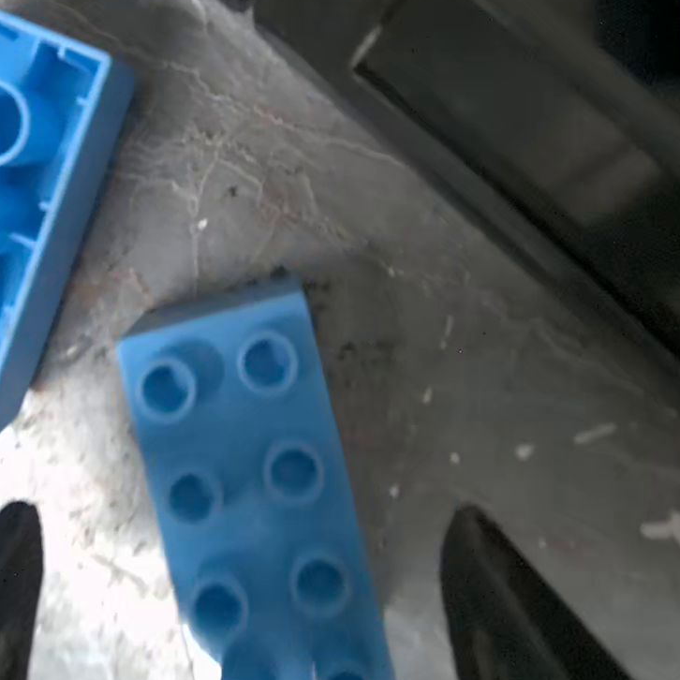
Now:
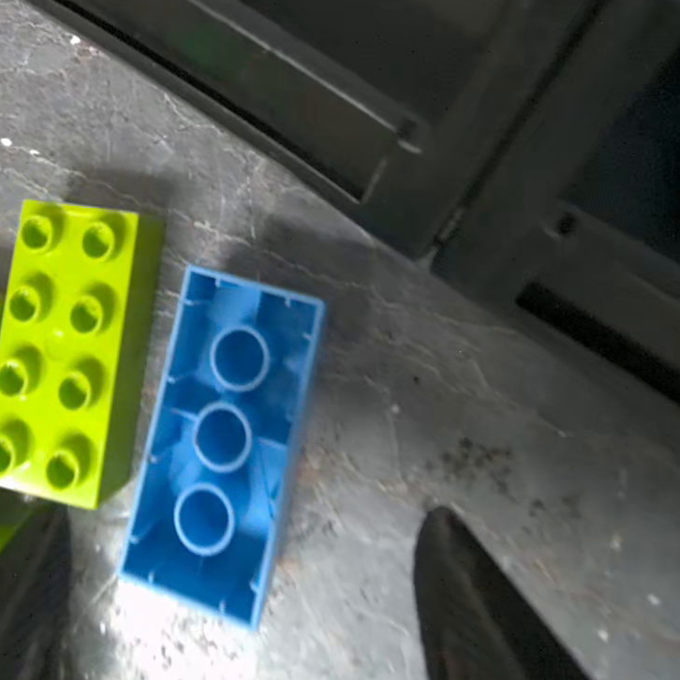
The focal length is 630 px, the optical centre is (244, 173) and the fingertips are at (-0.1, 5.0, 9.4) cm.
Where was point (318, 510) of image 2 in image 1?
[92, 334]
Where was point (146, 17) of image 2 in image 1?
out of view
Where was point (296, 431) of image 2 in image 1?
[55, 226]
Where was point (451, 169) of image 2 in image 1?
out of view
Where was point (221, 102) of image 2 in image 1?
out of view
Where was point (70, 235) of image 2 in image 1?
out of view
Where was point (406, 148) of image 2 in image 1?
out of view
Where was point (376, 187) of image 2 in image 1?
out of view
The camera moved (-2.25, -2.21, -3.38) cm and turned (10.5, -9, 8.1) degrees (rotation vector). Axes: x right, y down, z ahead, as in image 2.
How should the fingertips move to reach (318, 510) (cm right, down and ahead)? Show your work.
Same point in image 1: (92, 334)
Lens distortion: small
Corrected for the turn = (92, 334) rotated by (-10.5, 9, -8.1) degrees = (220, 473)
Shift in x = 220 - 318 = -98 px
Pixels from centre = 220 - 244 = -24 px
Depth = (focal length * move right - pixels from centre * move ahead) / shift = (630 * (-2.25) - (-24) * (-3.38)) / (-98) = (-1417.5 - 81.12) / (-98) = -1498.62 / (-98) = 15.3 cm
Right of the camera: about 1.8 cm
Down from the camera: about 7.7 cm
Offset = (right, down, depth) - fingertips = (1.8, 7.7, 15.3) - (-0.1, 5.0, 9.4) = (1.9, 2.7, 5.9) cm
Is that point where the fingertips would close? no
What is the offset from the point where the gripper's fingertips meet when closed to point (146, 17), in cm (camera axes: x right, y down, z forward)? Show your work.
Same point in image 1: out of view, so can't triangulate
Depth by eye: about 13.5 cm
Right of the camera: about -2.1 cm
Down from the camera: about -3.1 cm
Offset = (right, down, depth) - fingertips = (-2.1, -3.1, 13.5) - (-0.1, 5.0, 9.4) = (-2.0, -8.1, 4.1) cm
Is that point where the fingertips would close? no
